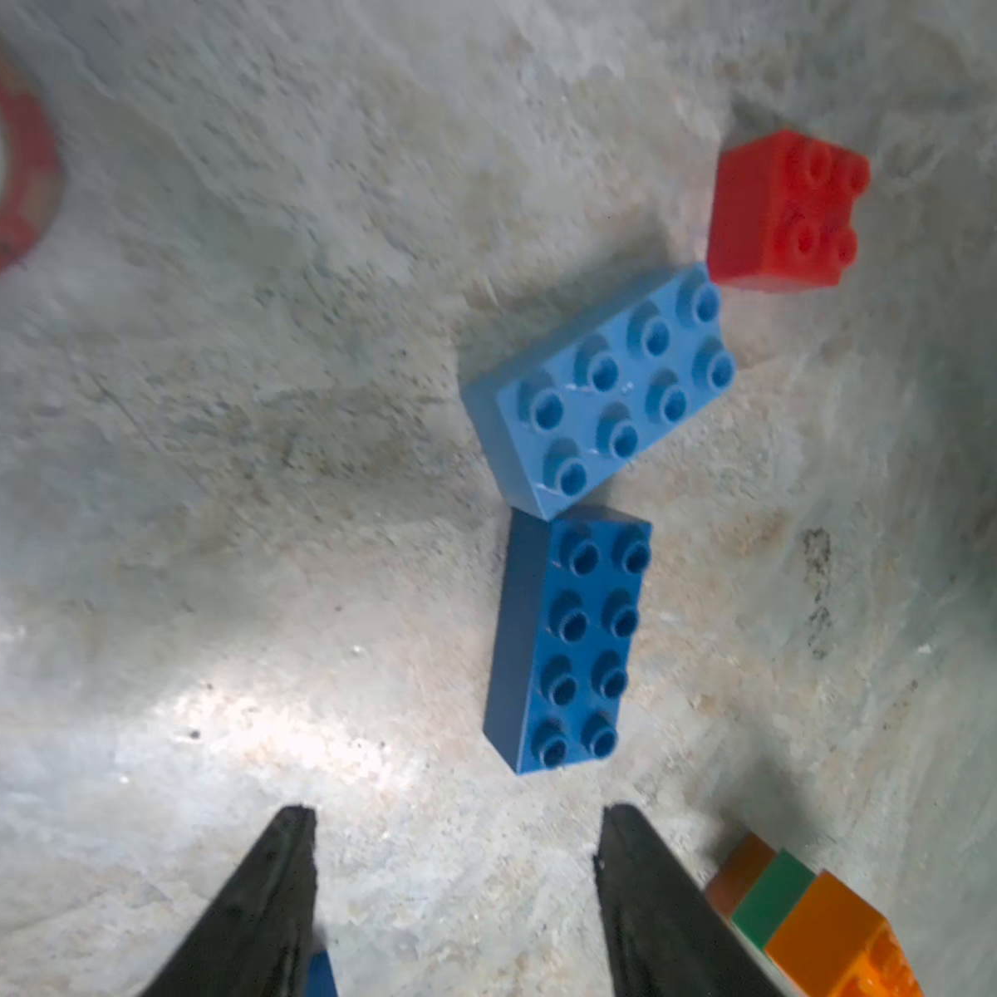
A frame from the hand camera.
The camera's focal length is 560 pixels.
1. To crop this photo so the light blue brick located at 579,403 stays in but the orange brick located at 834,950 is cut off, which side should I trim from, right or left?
Right
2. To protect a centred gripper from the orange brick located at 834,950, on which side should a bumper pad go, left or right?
Right
